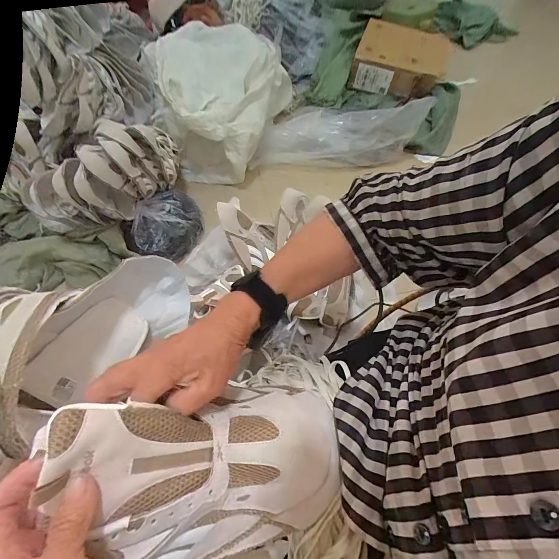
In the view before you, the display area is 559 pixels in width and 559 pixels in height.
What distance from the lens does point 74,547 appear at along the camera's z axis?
0.587 feet

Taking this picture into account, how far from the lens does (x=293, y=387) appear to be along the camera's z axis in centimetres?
32.6

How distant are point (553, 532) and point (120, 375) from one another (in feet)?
0.912

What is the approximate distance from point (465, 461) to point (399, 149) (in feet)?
3.566

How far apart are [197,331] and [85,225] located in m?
0.800

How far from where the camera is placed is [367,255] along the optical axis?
0.321 meters

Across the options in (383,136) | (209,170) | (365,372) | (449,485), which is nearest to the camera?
(449,485)

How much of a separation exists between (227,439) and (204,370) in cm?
6.4

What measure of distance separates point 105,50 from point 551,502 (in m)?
1.325

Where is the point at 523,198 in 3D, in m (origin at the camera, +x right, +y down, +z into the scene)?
(0.152, -0.051, 0.191)

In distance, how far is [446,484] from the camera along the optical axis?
211 millimetres

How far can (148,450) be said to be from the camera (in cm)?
23.3

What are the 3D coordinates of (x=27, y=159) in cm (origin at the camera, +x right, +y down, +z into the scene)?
(-74.4, -35.3, 90.1)

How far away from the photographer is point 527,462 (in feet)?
0.512

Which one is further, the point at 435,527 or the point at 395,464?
the point at 395,464

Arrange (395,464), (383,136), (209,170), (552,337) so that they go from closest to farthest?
1. (552,337)
2. (395,464)
3. (383,136)
4. (209,170)

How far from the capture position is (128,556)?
22.6 centimetres

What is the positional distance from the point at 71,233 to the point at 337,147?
899 mm

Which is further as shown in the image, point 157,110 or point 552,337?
point 157,110

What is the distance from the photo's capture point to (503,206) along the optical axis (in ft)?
0.663

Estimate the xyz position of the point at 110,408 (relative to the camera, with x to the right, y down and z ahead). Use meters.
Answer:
(-0.123, 0.094, 0.223)

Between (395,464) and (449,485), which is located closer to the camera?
(449,485)

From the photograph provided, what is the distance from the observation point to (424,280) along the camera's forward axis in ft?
1.099
